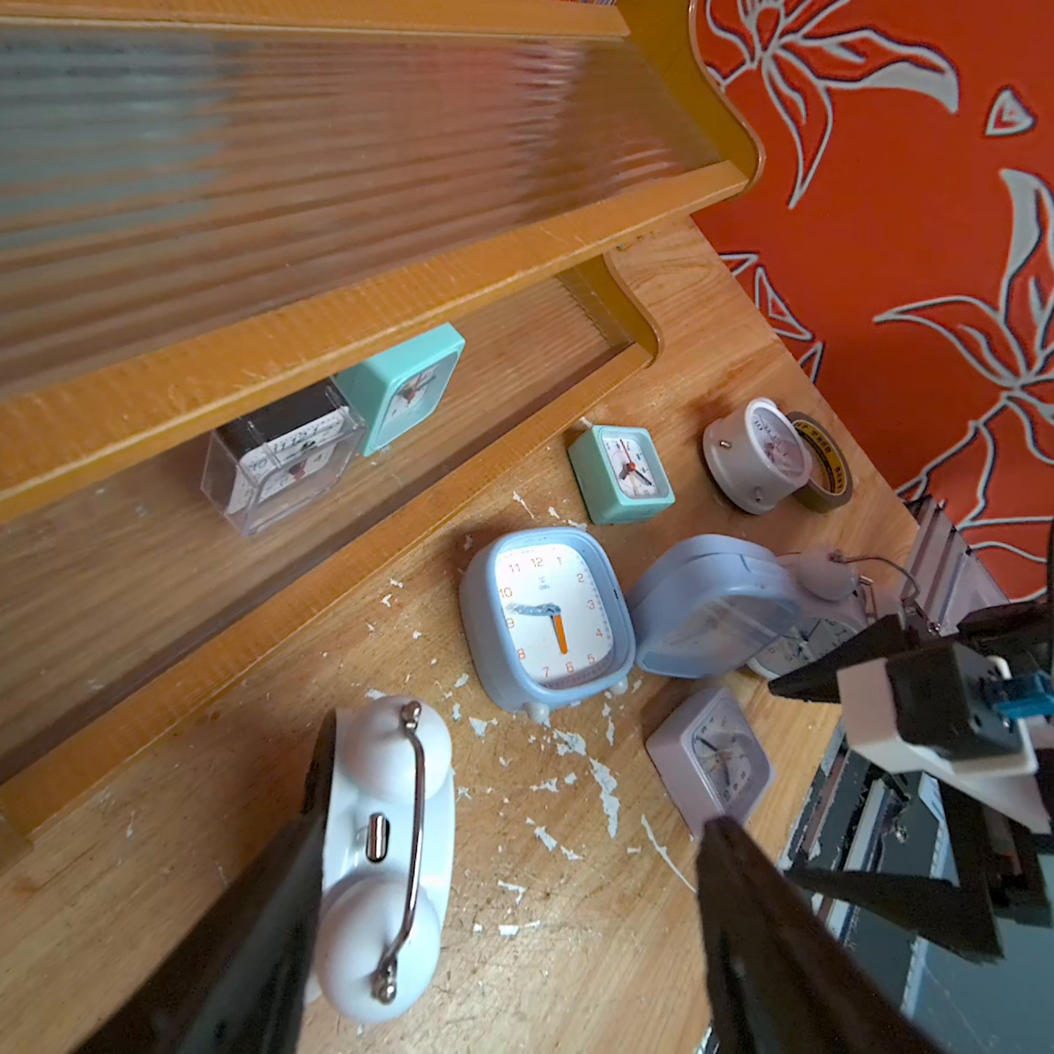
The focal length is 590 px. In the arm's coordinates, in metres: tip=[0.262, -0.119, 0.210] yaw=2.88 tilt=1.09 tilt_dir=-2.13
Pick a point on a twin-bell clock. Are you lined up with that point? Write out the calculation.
Twin-bell clock: at (390, 857)
Spot straight below the gripper: (271, 870)
Error right in the image ≈ 0.019 m
Error up in the image ≈ 0.002 m
Image right, in the arm's axes = (cos(yaw), sin(yaw)) = (cos(2.88), sin(2.88)) = (-0.966, 0.259)
Image up, in the arm's axes = (-sin(yaw), cos(yaw)) = (-0.259, -0.966)
Move = error right × image right + error up × image up = 0.019 × (-0.966, 0.259) + 0.002 × (-0.259, -0.966) = (-0.019, 0.003) m
New position = tip + move = (0.262, -0.119) + (-0.019, 0.003) = (0.243, -0.116) m
Length of the move = √((-0.019)² + 0.003²) = 0.019 m
Lined up (within 0.02 m)? 0.019 < 0.02, so yes
